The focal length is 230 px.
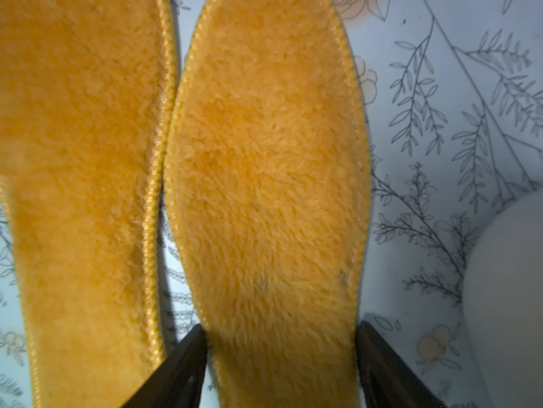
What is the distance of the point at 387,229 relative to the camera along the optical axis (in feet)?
0.31

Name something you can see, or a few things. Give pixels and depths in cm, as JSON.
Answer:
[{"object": "orange insole", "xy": [268, 176], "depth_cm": 9.2}]

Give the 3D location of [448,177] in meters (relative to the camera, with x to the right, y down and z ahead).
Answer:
(0.074, -0.010, 0.093)

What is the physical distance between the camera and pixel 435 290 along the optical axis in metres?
0.09

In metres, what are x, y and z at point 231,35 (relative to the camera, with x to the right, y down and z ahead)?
(-0.015, -0.062, 0.091)

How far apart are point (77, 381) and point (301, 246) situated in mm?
104

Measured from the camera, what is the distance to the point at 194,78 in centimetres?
9.2

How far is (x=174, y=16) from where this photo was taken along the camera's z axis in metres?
0.10

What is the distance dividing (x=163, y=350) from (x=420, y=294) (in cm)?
10.9

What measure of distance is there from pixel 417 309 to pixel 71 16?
176 millimetres

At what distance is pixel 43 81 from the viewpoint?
0.298ft

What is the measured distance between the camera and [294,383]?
0.302 feet

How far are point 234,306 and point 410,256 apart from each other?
0.248ft

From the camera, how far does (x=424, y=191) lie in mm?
94

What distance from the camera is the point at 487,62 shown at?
0.09m
